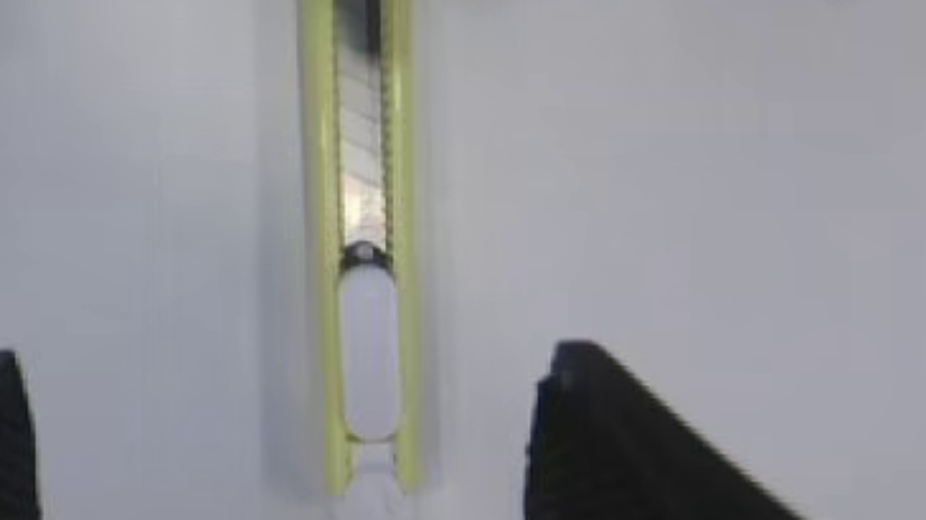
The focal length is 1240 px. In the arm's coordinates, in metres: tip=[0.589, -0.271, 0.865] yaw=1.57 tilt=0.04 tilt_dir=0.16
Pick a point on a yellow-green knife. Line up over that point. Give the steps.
Yellow-green knife: pixel (356, 95)
Going straight down, the gripper lands at: (263, 85)
Error right in the image: about 0.013 m
Error up in the image: about 0.002 m
Image right, in the arm's axes = (cos(yaw), sin(yaw)) = (cos(1.57), sin(1.57)) = (0.001, 1.000)
Image up, in the arm's axes = (-sin(yaw), cos(yaw)) = (-1.000, 0.001)
Move = error right * image right + error up * image up = 0.013 * (0.001, 1.000) + 0.002 * (-1.000, 0.001) = (-0.002, 0.013) m
New position = tip + move = (0.589, -0.271) + (-0.002, 0.013) = (0.587, -0.258) m
Distance to move = sqrt((-0.002)^2 + 0.013^2) = 0.013 m
Lined up before the move (within 0.02 m)? 0.013 < 0.02, so yes
